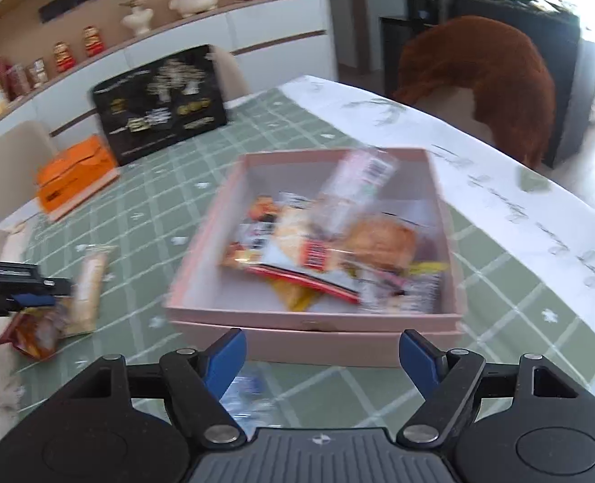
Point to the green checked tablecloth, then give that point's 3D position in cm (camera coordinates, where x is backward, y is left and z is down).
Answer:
[145,203], at (-44.6, 21.7, -5.6)

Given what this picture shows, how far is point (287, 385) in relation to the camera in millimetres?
234

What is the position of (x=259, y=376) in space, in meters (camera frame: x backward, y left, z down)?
(-0.242, 0.030, 0.103)

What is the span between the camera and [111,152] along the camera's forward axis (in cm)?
54.6

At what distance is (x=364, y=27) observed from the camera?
104.95 inches

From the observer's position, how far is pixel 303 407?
0.219m

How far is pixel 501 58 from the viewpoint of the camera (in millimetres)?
701

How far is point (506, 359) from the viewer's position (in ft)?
0.694

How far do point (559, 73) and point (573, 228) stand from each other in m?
1.714

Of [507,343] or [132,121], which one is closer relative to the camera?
[507,343]

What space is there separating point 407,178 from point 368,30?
3066 millimetres

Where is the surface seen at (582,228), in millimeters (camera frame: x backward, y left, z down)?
(-273, -310, -18)

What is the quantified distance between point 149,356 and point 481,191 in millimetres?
392

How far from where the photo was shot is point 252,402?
227 mm

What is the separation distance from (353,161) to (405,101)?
0.843 metres

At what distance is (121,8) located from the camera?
3.488ft

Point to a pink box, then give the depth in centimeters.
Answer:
[317,330], 20.7 centimeters

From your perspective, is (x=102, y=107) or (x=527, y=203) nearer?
(x=527, y=203)

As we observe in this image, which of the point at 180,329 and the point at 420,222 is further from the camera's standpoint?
the point at 420,222
